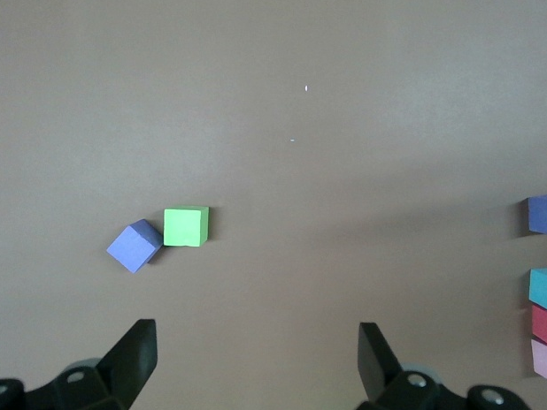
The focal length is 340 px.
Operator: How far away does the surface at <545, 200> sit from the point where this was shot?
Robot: approximately 58.2 centimetres
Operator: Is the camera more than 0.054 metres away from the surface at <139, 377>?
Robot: yes
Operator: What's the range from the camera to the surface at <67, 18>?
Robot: approximately 58.2 centimetres
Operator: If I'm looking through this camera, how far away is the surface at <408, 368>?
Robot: approximately 65.3 centimetres
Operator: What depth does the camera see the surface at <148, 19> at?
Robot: approximately 58.1 centimetres
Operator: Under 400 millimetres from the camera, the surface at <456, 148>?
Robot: no
